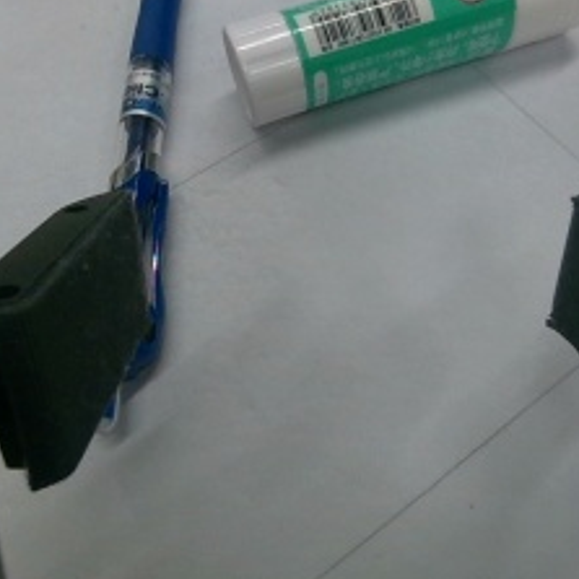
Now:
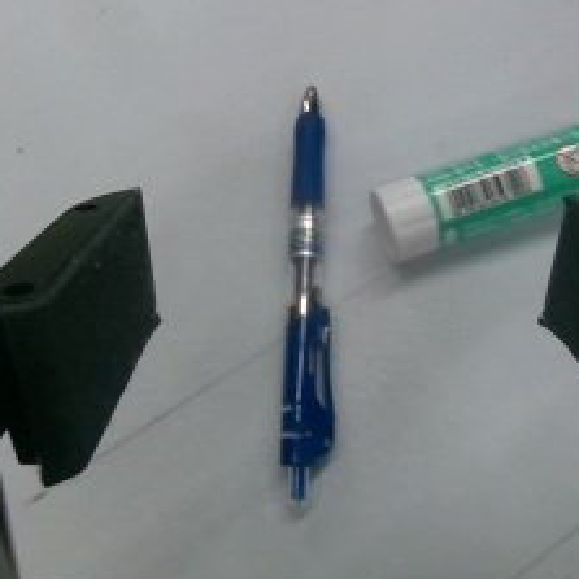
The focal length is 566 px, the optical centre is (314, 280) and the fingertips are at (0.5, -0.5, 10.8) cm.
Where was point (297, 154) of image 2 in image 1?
[142, 8]
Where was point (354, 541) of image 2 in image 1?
[183, 473]
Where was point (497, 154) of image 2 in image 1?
out of view
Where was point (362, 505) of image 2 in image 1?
[196, 426]
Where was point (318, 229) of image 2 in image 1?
[159, 89]
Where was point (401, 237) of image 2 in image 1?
[254, 82]
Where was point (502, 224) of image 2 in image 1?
[387, 71]
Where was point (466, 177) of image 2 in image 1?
[339, 8]
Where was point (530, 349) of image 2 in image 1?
[426, 231]
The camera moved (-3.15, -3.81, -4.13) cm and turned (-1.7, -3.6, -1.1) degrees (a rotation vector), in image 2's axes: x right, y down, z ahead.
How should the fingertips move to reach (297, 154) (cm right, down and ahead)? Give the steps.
In image 1: (142, 8)
Lens distortion: small
Corrected for the turn = (142, 8) rotated by (1.7, 3.6, 1.1) degrees = (183, -11)
Disparity in y = -11 - 154 = -165 px
Pixels from centre = -11 - 280 = -291 px
Depth = (focal length · move down - pixels from centre · move ahead) / disparity = (566 · (-3.81) - (-291) · (-4.13)) / (-165) = (-2156.46 - 1201.83) / (-165) = -3358.29 / (-165) = 20.4 cm
Right of the camera = (x - centre x) · depth / focal length = (297 - 314) · 20.4 / 566 = -0.6 cm
Down from the camera = (y - centre y) · depth / focal length = (154 - 280) · 20.4 / 566 = -4.5 cm
From the fingertips = (right, down, depth) - fingertips = (-0.6, -4.5, 20.4) - (0.5, -0.5, 10.8) = (-1.1, -4.0, 9.6) cm
Between the fingers? no
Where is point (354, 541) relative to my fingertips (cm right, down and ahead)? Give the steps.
In image 1: (183, 473)
Lens distortion: small
Corrected for the turn = (183, 473) rotated by (1.7, 3.6, 1.1) degrees = (218, 450)
Disparity in x = 218 - 354 = -136 px
Pixels from centre = 218 - 314 = -96 px
Depth = (focal length · move right - pixels from centre · move ahead) / disparity = (566 · (-3.15) - (-96) · (-4.13)) / (-136) = (-1782.9 - 396.48) / (-136) = -2179.38 / (-136) = 16.0 cm
Right of the camera = (x - centre x) · depth / focal length = (354 - 314) · 16.0 / 566 = 1.1 cm
Down from the camera = (y - centre y) · depth / focal length = (541 - 280) · 16.0 / 566 = 7.4 cm
From the fingertips = (right, down, depth) - fingertips = (1.1, 7.4, 16.0) - (0.5, -0.5, 10.8) = (0.6, 7.9, 5.2) cm
Between the fingers? no
